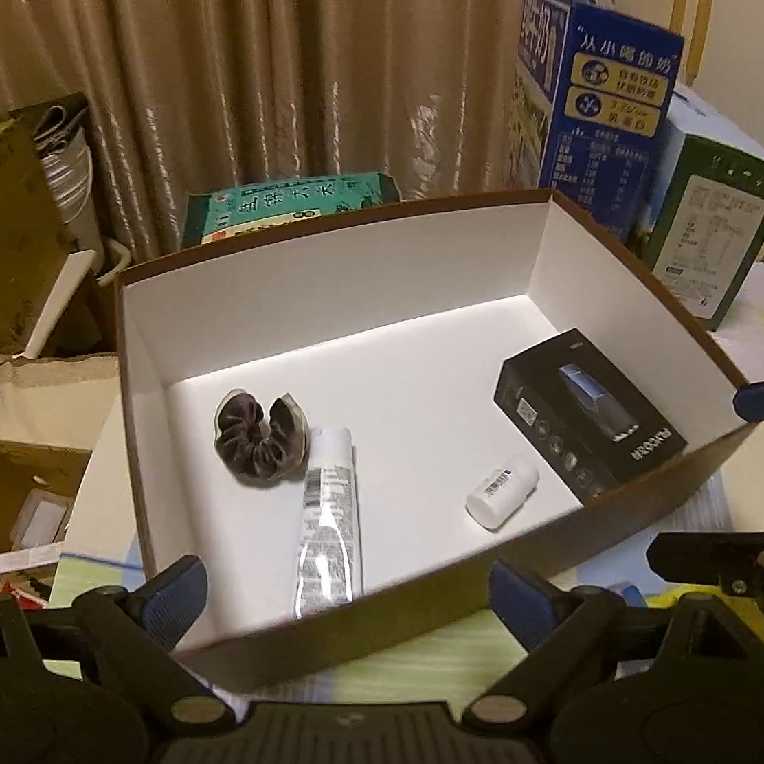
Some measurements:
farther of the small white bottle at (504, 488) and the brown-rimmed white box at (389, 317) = brown-rimmed white box
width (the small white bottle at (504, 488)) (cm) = 2.7
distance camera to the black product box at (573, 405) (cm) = 31.2
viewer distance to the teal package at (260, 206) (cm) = 45.5
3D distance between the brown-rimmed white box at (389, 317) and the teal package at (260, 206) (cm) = 18.2
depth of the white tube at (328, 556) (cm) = 28.7
